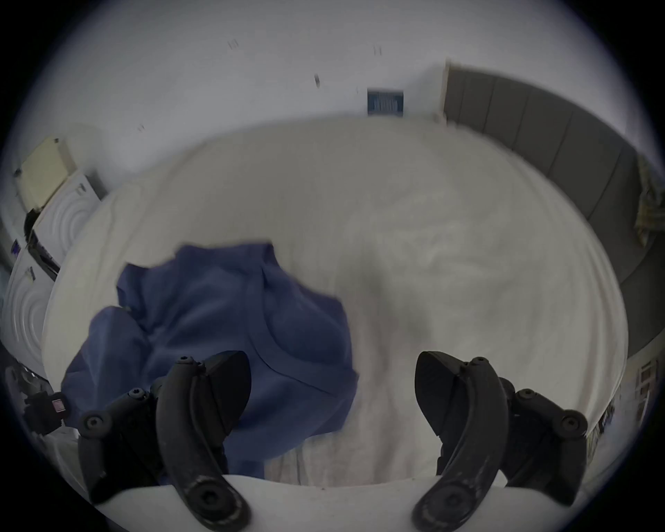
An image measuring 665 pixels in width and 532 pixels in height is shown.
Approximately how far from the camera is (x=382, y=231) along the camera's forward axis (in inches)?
8.48

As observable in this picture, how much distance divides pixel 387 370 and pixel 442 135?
54.2cm

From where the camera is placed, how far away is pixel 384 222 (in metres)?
0.22

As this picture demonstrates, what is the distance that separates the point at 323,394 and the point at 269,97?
103.5cm

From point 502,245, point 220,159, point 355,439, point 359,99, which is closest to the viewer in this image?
point 355,439

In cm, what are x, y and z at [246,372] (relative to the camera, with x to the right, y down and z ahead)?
(-5.1, 6.3, 9.9)

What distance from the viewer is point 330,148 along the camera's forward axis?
1.175 feet

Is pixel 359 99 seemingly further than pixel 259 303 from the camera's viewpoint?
Yes

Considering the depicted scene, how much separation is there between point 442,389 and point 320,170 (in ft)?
1.07

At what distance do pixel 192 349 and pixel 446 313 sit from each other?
0.783ft

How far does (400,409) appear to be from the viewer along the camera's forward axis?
4.67 inches

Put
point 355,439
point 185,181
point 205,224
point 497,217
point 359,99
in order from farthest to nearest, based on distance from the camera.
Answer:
1. point 359,99
2. point 185,181
3. point 205,224
4. point 497,217
5. point 355,439

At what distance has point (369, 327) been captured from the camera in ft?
0.52

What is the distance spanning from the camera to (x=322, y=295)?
177 millimetres

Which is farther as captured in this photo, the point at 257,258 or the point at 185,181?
the point at 185,181

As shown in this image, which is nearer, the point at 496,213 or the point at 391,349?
the point at 391,349

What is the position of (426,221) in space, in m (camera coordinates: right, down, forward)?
(0.115, -0.054, 0.218)

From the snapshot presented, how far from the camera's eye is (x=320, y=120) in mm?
533

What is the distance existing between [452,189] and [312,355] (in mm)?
290

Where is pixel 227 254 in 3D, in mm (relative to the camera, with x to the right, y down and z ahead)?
(-116, -13, 196)

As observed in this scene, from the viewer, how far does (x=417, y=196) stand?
0.803 feet

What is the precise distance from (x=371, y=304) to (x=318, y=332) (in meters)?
0.05

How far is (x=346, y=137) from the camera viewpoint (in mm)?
394
